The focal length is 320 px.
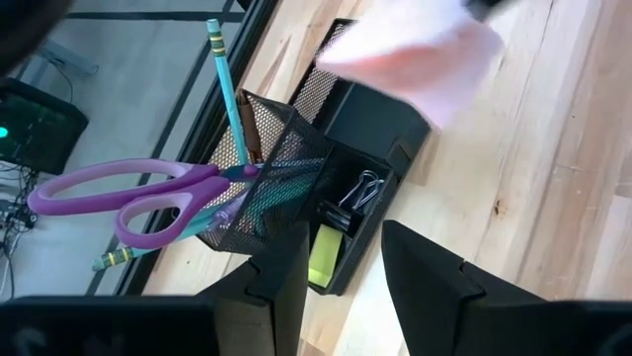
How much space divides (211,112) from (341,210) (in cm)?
20.7

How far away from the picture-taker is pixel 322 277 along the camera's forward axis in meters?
0.23

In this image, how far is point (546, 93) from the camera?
0.746 feet

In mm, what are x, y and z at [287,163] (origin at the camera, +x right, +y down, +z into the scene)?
(-21, -12, 218)

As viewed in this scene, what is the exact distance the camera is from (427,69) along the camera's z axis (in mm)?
140

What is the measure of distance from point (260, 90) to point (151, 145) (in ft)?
5.89

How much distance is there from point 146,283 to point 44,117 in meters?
2.50

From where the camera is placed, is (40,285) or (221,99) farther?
(40,285)

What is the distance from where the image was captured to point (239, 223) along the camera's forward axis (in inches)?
7.97

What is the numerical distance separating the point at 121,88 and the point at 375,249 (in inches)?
100.74

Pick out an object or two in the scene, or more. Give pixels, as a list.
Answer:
- black mesh organizer (367, 107)

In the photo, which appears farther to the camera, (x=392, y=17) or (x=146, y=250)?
(x=146, y=250)

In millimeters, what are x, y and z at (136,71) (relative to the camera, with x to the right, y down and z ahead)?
(-1270, -763, 2220)

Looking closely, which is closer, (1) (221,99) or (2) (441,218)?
(2) (441,218)

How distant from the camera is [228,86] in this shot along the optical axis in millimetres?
205

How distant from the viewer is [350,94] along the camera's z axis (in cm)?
30.0

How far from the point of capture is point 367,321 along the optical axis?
23.6 cm

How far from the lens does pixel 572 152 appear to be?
0.21 meters
